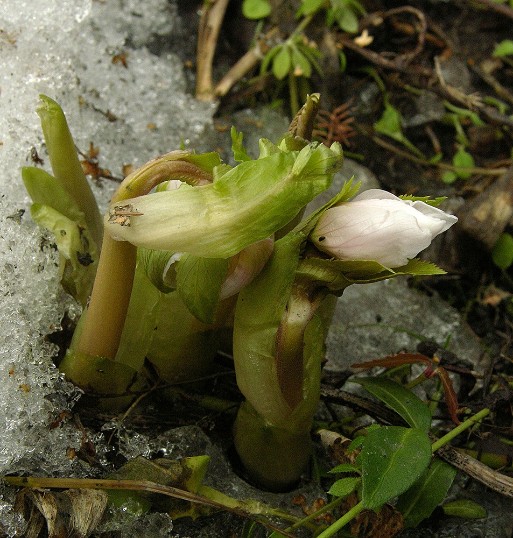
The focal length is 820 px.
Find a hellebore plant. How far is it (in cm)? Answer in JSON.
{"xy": [243, 271], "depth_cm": 14.5}
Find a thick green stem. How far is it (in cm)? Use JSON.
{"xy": [124, 262], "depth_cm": 15.0}
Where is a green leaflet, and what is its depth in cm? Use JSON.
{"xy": [230, 204], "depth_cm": 13.6}
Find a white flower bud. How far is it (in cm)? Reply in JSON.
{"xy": [379, 228], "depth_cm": 13.5}
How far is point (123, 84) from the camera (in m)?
0.250
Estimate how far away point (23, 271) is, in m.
0.165
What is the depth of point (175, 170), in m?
0.146
